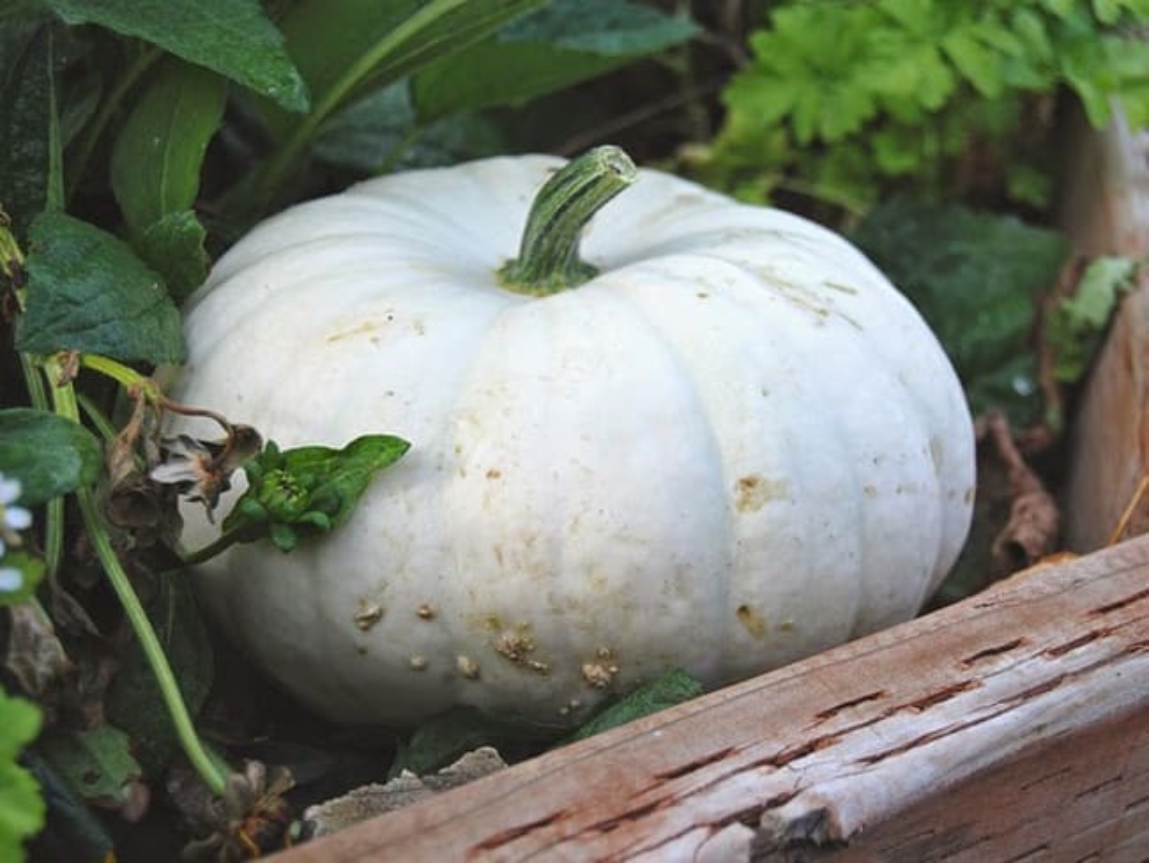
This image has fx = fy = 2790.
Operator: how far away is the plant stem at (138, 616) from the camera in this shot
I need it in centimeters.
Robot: 72.1 centimetres
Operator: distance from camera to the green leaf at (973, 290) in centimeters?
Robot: 105.5 centimetres
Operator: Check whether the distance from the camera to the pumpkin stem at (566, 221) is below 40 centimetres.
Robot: No
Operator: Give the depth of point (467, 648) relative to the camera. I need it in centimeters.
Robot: 78.8 centimetres
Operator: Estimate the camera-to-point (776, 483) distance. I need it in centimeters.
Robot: 79.4 centimetres
